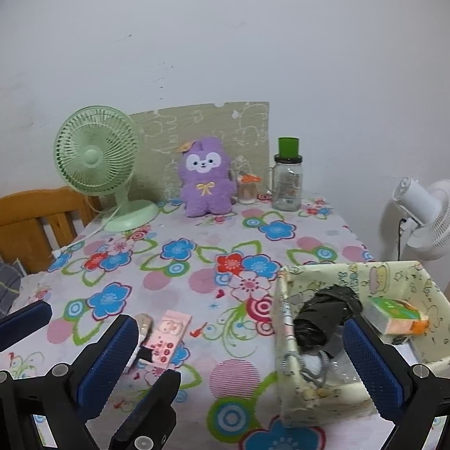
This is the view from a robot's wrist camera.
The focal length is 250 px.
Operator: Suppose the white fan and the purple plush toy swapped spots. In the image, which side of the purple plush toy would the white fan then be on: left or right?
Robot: Left.
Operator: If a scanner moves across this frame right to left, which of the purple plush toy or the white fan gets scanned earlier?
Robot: The white fan.
